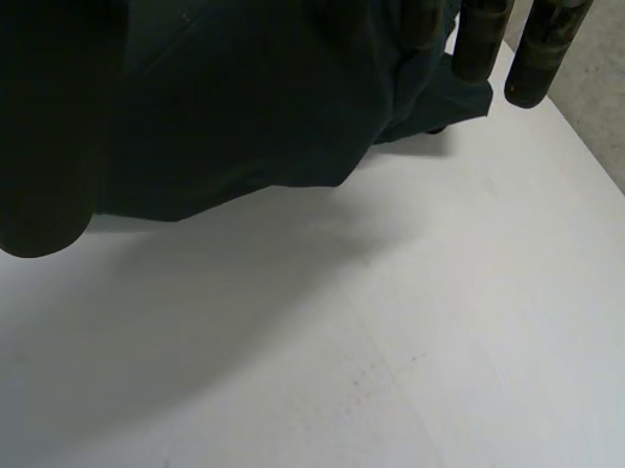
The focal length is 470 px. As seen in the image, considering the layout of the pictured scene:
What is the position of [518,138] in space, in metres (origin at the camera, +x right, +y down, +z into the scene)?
(0.210, -0.097, 0.469)

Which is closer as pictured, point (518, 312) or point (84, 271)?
point (84, 271)

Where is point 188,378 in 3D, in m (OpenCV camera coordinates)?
(-0.042, 0.049, 0.164)

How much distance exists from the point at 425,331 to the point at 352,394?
0.194ft

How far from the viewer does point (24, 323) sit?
0.479ft

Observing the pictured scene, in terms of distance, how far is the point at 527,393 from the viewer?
25.5 centimetres

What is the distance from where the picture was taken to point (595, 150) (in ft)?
2.008

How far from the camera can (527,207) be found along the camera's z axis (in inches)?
15.27

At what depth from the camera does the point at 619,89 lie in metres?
0.579

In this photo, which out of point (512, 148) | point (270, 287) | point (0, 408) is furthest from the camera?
point (512, 148)

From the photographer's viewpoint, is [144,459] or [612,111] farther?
[612,111]

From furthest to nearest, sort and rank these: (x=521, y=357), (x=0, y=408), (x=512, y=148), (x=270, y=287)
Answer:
(x=512, y=148), (x=521, y=357), (x=270, y=287), (x=0, y=408)

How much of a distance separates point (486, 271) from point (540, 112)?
36.8 centimetres

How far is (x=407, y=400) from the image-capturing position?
0.208m

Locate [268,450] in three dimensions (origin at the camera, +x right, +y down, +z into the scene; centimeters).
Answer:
(-1.5, 7.4, 16.6)

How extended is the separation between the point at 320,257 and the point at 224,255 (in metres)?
0.048

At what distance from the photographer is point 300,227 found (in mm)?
223

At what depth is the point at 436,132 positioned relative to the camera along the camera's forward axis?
0.360 metres

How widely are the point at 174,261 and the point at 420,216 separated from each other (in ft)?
0.519

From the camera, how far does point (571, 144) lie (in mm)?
577

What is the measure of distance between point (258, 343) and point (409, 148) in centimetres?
19.4

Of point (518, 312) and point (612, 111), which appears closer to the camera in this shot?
point (518, 312)

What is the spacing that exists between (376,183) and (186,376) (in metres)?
0.159
